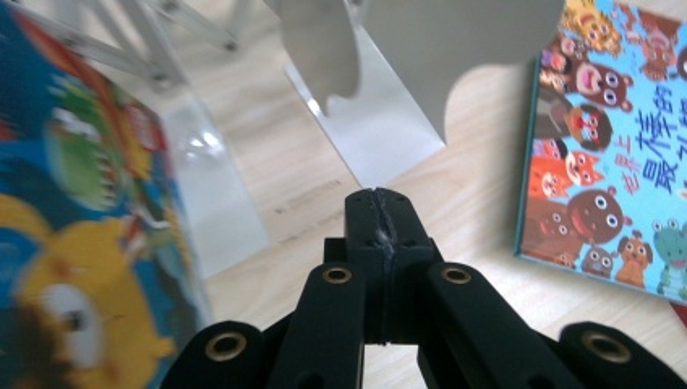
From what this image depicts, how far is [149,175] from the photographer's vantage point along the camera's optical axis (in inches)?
9.25

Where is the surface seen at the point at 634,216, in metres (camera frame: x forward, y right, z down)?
(0.272, 0.229, 0.018)

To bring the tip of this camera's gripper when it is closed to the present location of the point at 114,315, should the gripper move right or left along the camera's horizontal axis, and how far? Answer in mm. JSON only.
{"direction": "left", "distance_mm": 115}

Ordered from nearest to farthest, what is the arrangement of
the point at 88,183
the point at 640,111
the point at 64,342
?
the point at 64,342, the point at 88,183, the point at 640,111

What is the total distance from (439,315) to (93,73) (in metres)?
0.24

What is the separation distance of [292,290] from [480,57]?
20.8 centimetres

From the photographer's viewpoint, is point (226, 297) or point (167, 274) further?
point (226, 297)

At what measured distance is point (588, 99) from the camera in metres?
0.30

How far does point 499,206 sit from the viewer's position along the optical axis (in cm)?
30.0

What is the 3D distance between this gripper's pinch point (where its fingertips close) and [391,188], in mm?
184

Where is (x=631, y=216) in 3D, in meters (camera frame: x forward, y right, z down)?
(0.272, 0.226, 0.018)

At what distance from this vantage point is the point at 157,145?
0.860 ft

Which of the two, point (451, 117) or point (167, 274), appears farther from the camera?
point (451, 117)

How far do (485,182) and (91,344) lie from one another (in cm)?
28.7

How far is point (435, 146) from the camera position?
306 mm

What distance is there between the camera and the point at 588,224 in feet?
0.88

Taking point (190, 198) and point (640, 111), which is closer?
point (190, 198)

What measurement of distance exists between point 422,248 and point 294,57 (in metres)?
0.24

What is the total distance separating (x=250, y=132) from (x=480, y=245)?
21.3cm

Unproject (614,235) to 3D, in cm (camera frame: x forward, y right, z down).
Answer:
(26.6, 20.9, 3.2)

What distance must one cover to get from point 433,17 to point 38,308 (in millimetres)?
260

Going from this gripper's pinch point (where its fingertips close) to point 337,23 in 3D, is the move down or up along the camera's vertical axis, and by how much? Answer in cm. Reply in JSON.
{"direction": "up", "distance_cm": 9.1}

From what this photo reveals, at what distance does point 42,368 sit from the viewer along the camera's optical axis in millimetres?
119

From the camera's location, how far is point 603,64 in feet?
1.01

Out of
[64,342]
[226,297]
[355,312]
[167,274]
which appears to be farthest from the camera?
[226,297]

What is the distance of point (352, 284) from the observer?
69 millimetres

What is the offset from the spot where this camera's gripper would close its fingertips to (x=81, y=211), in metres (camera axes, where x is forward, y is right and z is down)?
(0.048, -0.130, 0.001)
